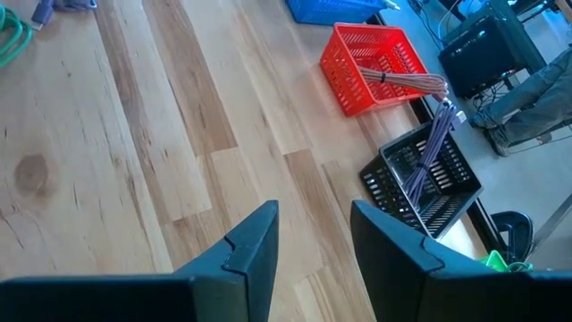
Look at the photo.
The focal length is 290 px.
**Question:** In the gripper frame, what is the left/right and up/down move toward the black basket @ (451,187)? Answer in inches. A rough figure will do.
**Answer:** 8 to the right and 5 down

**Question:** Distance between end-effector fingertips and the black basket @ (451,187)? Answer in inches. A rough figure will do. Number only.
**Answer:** 14

